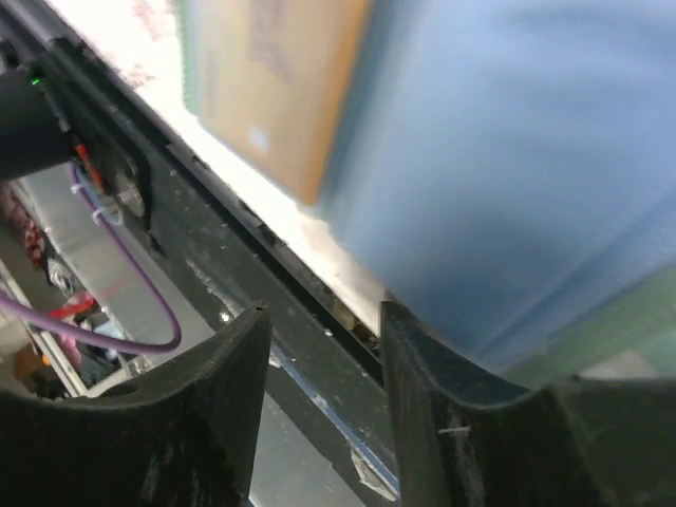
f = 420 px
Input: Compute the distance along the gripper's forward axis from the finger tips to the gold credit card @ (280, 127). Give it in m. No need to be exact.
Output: Around 0.03 m to go.
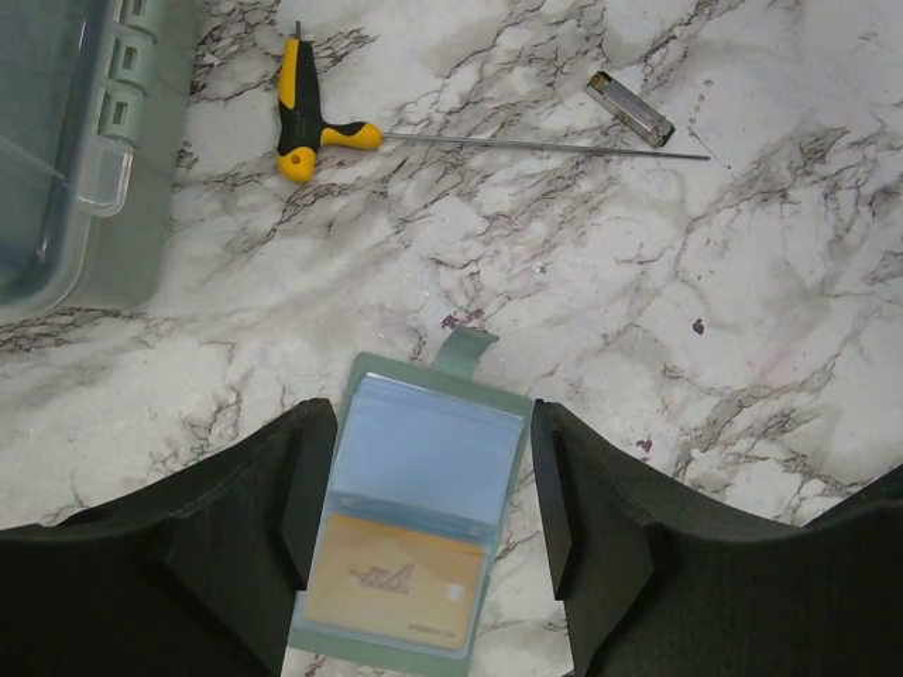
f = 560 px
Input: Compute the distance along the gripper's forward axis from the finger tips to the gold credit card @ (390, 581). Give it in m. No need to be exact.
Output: Around 0.01 m to go.
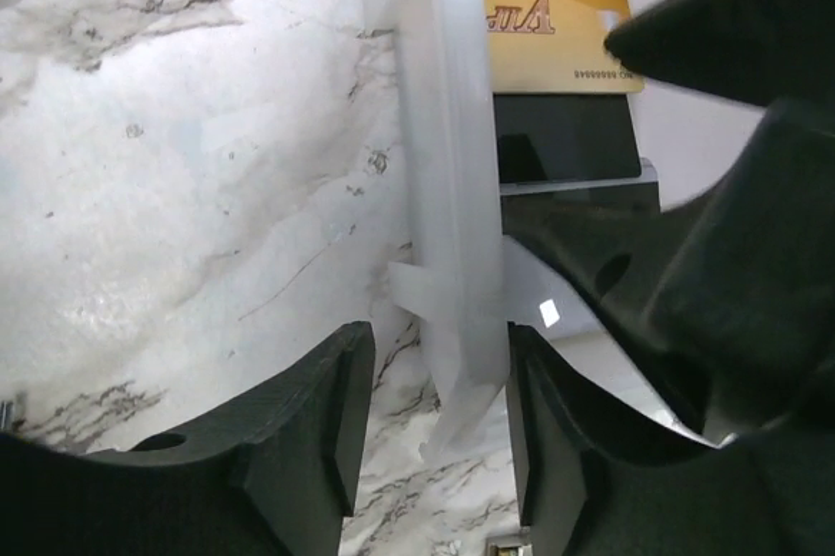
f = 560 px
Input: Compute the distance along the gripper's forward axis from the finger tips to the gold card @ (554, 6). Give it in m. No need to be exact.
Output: Around 0.12 m to go.
